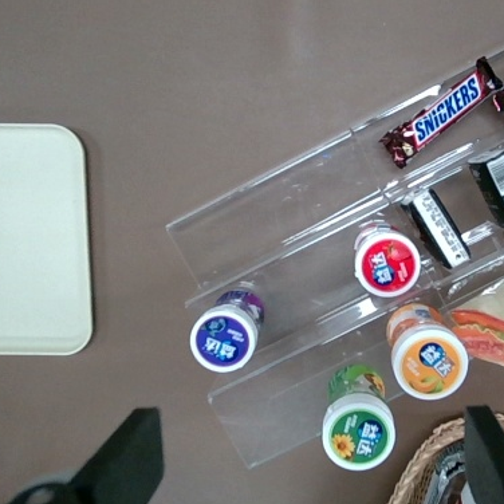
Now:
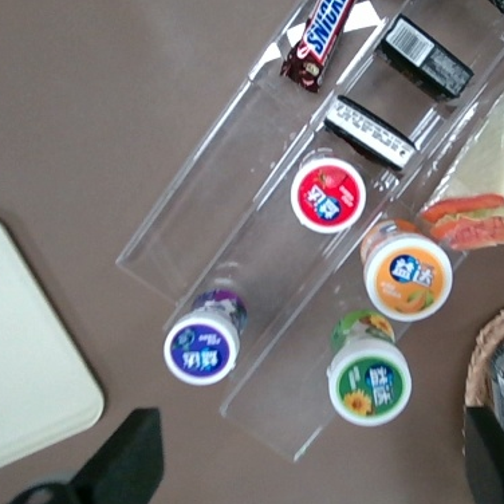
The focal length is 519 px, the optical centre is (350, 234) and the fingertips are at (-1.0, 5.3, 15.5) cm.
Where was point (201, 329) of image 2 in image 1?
[233, 324]
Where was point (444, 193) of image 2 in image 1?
[479, 305]
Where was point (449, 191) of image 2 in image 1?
[486, 306]
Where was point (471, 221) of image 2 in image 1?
[494, 339]
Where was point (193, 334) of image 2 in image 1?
[224, 325]
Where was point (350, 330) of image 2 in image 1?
[355, 380]
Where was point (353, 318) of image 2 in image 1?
[359, 371]
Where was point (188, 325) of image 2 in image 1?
[223, 315]
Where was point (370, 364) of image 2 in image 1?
[368, 419]
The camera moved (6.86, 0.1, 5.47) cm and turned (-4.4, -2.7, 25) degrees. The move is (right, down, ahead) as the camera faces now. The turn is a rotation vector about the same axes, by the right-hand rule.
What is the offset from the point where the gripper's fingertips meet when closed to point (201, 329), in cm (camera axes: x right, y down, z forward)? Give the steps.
In image 1: (233, 324)
Lens distortion: small
Corrected for the turn = (233, 324) rotated by (4.4, 2.7, -25) degrees = (298, 319)
Parallax in x = 298 − 201 = 97 px
Pixels from centre = 298 − 350 = -52 px
Depth = (focal length × move right − pixels from centre × move ahead) ÷ parallax = (519 × 6.86 − (-52) × 5.47) ÷ 97 = (3560.34 − (-284.44)) ÷ 97 = 3844.78 ÷ 97 = 39.6 cm
Right of the camera = (x − centre x) × depth ÷ focal length = (201 − 350) × 39.6 ÷ 519 = -11.4 cm
Down from the camera = (y − centre y) × depth ÷ focal length = (329 − 234) × 39.6 ÷ 519 = 7.2 cm
From the fingertips = (right, down, depth) − fingertips = (-11.4, 7.2, 39.6) − (-1.0, 5.3, 15.5) = (-10.4, 1.9, 24.1) cm
If I closed now, would that point be between the fingertips? no
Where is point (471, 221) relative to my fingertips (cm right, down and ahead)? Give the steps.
In image 1: (494, 339)
Lens distortion: small
Corrected for the turn = (494, 339) rotated by (4.4, 2.7, -25) degrees = (542, 224)
Parallax in x = 542 − 471 = 71 px
Pixels from centre = 542 − 350 = 192 px
Depth = (focal length × move right − pixels from centre × move ahead) ÷ parallax = (519 × 6.86 − 192 × 5.47) ÷ 71 = (3560.34 − 1050.24) ÷ 71 = 2510.1 ÷ 71 = 35.4 cm
Right of the camera = (x − centre x) × depth ÷ focal length = (471 − 350) × 35.4 ÷ 519 = 8.3 cm
Down from the camera = (y − centre y) × depth ÷ focal length = (221 − 234) × 35.4 ÷ 519 = -0.9 cm
From the fingertips = (right, down, depth) − fingertips = (8.3, -0.9, 35.4) − (-1.0, 5.3, 15.5) = (9.3, -6.2, 19.9) cm
If I closed now, would that point be between the fingertips? no
